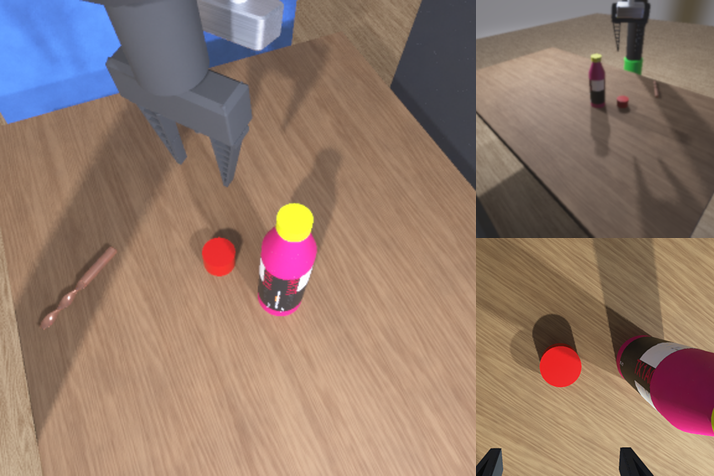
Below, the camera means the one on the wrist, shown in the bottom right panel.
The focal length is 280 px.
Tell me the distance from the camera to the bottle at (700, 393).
About 14.7cm from the camera.
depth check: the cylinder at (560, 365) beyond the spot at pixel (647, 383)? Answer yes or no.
Yes.
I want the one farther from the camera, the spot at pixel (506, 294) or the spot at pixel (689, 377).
The spot at pixel (506, 294) is further away.
